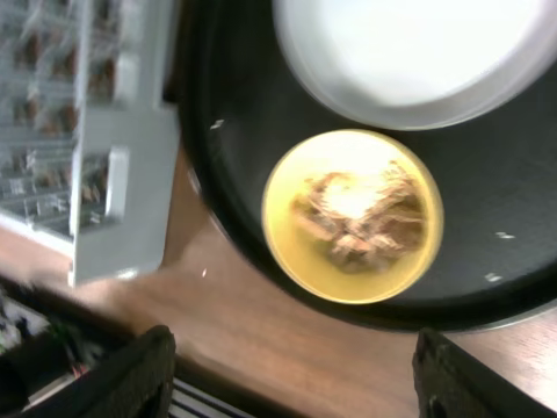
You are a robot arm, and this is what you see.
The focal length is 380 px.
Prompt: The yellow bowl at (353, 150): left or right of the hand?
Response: right

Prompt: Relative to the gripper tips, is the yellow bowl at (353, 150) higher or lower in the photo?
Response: higher

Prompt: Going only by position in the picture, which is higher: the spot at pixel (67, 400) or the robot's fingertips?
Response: the robot's fingertips

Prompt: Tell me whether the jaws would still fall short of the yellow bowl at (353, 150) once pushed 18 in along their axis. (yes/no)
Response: no

